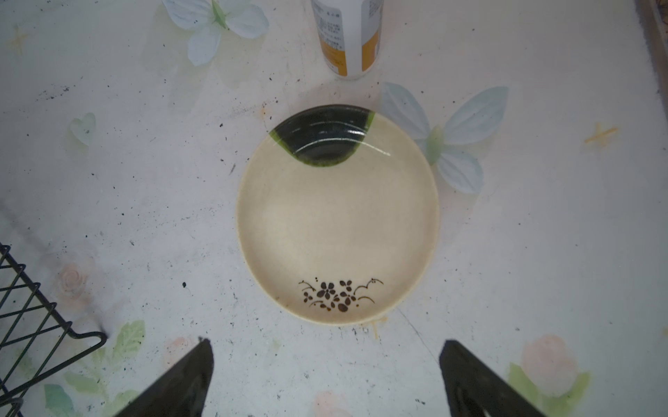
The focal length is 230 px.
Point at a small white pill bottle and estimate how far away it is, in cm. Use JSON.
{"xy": [346, 19], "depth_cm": 14.8}
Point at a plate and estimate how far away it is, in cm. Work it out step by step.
Pixel: (337, 202)
Edges: (236, 214), (439, 214)
Apparent size = 439 - 236 = 203 px
Actual size ~ 15.1 cm
Distance = focal length * actual size / apparent size = 230 * 15.1 / 203 = 17.1 cm
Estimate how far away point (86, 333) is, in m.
0.25
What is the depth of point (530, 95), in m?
0.19
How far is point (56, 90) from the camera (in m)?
0.26
